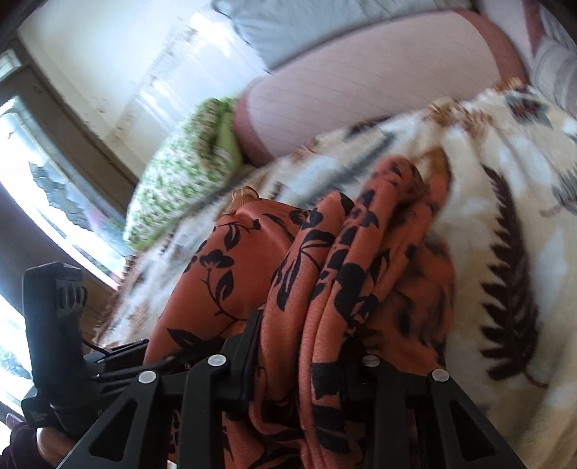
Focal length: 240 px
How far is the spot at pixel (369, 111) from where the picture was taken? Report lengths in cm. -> 45.0 cm
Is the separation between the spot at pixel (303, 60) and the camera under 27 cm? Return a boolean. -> False
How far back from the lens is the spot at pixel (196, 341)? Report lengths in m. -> 0.146 m
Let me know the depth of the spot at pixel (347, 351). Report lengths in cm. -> 8.1 cm
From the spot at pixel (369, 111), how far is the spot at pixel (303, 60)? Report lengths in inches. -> 9.3 in
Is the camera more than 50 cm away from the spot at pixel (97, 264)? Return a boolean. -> True
